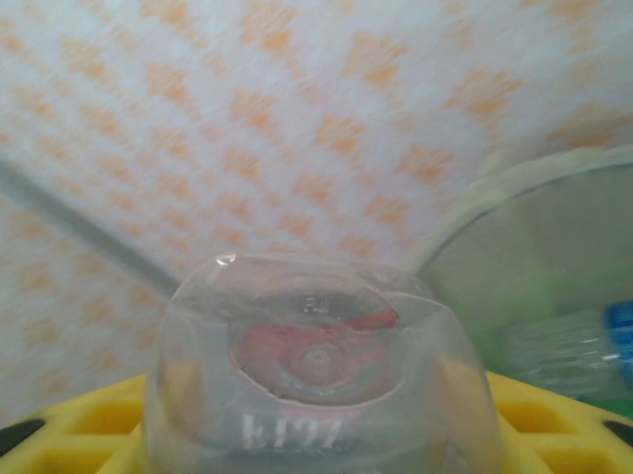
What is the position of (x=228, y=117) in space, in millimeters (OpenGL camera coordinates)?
(-100, 128, -421)

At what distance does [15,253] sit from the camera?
647mm

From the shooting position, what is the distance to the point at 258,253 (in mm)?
660

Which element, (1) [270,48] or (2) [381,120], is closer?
(1) [270,48]

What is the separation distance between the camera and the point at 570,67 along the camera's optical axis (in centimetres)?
28.5

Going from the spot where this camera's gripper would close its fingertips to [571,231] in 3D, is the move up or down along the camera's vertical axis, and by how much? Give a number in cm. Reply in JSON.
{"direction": "up", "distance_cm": 3.7}

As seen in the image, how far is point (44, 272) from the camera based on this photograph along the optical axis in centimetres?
68.0

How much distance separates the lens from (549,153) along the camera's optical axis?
349 millimetres

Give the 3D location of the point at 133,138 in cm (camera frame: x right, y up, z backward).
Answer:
(-24.3, 12.3, -49.8)

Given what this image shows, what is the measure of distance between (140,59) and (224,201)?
221 mm

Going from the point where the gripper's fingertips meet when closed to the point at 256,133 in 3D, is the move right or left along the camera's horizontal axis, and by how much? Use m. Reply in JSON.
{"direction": "left", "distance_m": 0.072}

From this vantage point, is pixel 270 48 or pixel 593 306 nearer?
pixel 593 306

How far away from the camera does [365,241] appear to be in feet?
1.785

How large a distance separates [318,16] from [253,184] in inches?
9.69

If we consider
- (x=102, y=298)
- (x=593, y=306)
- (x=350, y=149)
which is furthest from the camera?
(x=102, y=298)

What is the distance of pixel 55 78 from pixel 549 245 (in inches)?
20.90

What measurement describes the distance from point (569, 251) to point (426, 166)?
0.556 ft

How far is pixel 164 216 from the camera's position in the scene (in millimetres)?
648

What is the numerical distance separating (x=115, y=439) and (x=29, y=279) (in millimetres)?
765

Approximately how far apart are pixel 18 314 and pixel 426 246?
707 mm

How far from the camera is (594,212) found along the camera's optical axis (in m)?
0.243

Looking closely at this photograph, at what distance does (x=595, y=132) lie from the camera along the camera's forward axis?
0.321 m

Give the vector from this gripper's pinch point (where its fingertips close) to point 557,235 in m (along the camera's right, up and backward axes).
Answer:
(0.159, 0.034, -0.165)

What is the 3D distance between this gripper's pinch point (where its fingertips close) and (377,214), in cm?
40.7

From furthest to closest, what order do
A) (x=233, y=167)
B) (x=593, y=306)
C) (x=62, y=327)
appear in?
(x=62, y=327), (x=233, y=167), (x=593, y=306)

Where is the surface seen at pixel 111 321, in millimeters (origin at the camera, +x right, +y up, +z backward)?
(-417, -175, -766)

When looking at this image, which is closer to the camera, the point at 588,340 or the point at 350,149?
the point at 588,340
